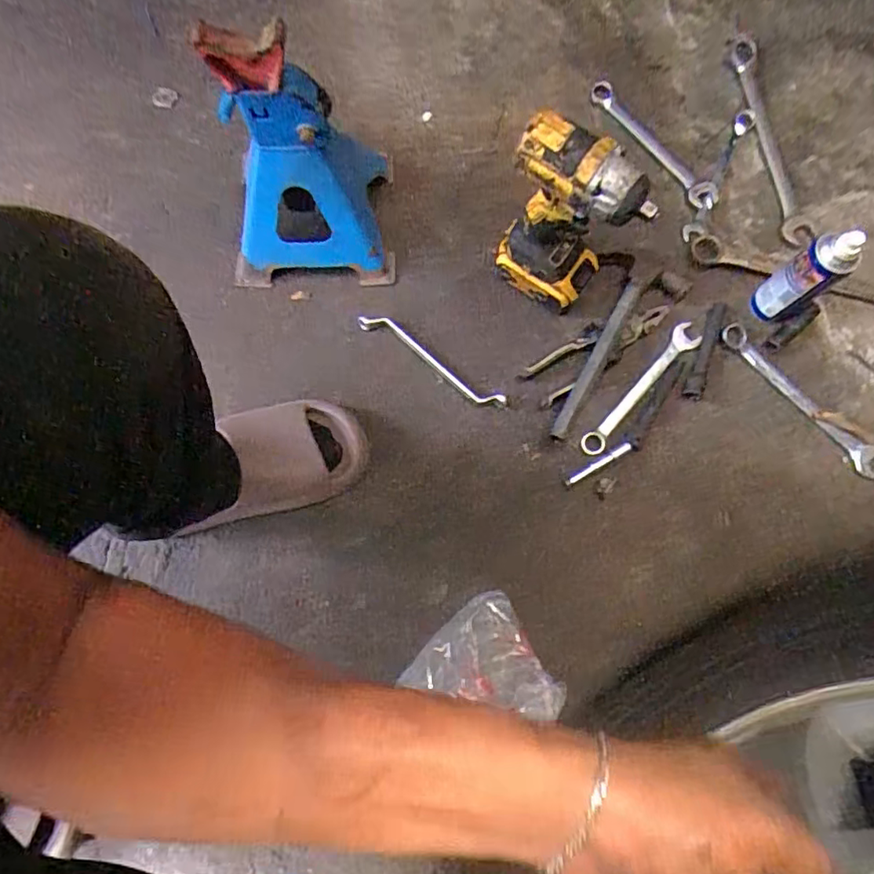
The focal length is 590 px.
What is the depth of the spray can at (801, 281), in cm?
68.3
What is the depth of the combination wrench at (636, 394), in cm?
72.7
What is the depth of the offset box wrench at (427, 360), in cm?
72.5
